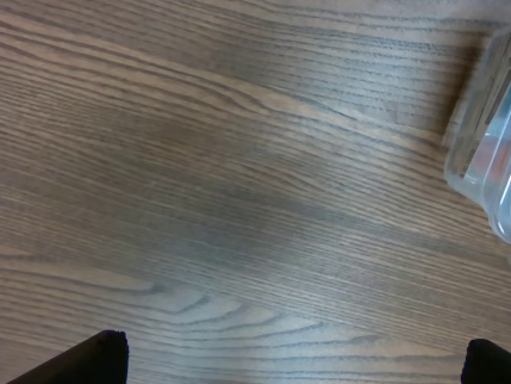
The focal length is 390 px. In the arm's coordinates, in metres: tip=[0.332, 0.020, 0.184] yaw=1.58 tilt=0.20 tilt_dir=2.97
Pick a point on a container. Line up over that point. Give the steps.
Container: at (503, 125)
Spot straight below the gripper: (283, 194)
Gap right in the picture ≈ 0.111 m
Gap up in the picture ≈ 0.053 m
Picture right, in the arm's axes = (cos(yaw), sin(yaw)) = (cos(1.58), sin(1.58)) = (-0.009, 1.000)
Picture up, in the arm's axes = (-sin(yaw), cos(yaw)) = (-1.000, -0.009)
Move = gap right × picture right + gap up × picture up = 0.111 × (-0.009, 1.000) + 0.053 × (-1.000, -0.009) = (-0.054, 0.111) m
Target = tip + move = (0.332, 0.020) + (-0.054, 0.111) = (0.278, 0.131) m
Distance to move = √((-0.054)² + 0.111²) = 0.123 m
Lined up already (within 0.02 m)? 0.123 ≥ 0.02, so no
